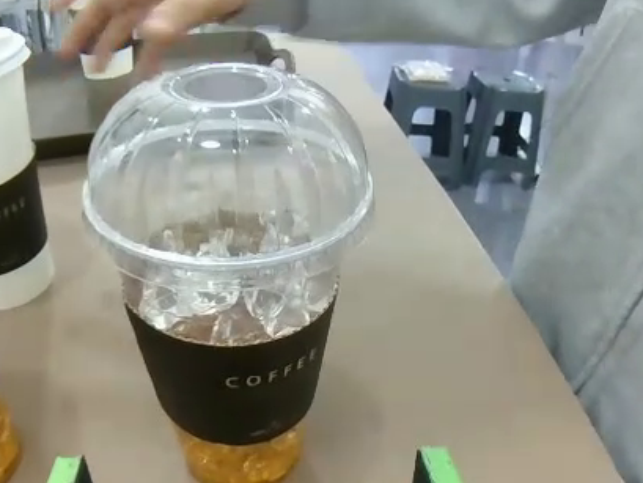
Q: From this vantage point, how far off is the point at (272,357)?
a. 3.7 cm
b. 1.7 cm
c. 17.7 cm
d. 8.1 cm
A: c
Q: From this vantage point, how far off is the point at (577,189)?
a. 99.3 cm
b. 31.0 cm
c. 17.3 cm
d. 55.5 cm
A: b
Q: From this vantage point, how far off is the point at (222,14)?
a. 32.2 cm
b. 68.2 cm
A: a
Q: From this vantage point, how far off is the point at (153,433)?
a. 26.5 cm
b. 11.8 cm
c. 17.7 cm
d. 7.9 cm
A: a
